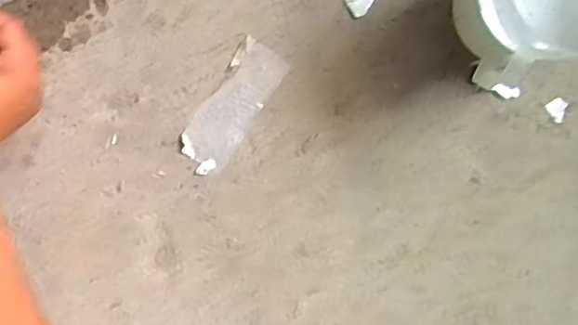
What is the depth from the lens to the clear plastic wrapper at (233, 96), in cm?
50.5
